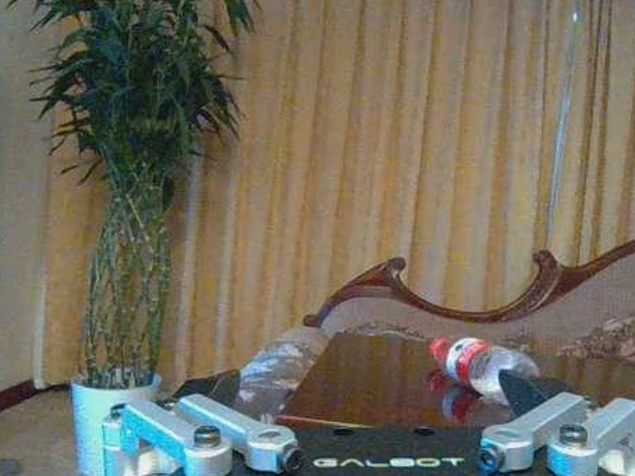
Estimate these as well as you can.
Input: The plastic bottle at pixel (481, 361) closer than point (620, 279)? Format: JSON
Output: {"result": true}
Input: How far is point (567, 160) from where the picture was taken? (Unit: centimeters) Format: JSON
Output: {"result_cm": 248.2}
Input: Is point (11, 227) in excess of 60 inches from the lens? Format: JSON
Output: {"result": true}
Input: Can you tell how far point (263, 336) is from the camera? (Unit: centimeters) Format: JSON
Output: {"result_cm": 269.3}
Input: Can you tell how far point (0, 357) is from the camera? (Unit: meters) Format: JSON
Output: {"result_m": 2.593}
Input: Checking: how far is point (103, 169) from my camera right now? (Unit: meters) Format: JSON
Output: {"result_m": 2.735}
